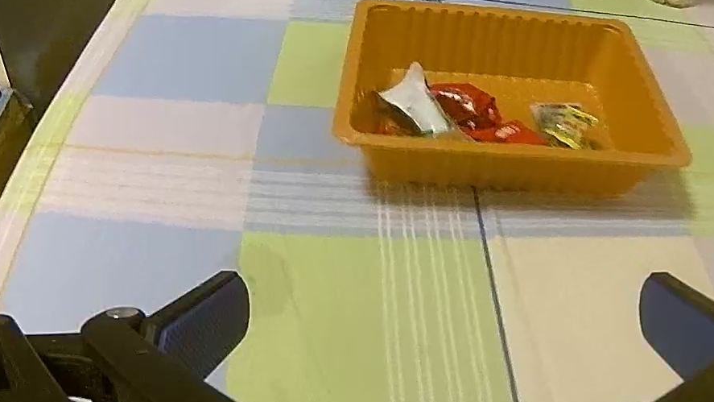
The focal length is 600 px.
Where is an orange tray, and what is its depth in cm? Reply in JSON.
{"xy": [522, 55], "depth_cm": 59.5}
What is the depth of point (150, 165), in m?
0.444
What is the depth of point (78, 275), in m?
0.355
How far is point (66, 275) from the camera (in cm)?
35.2
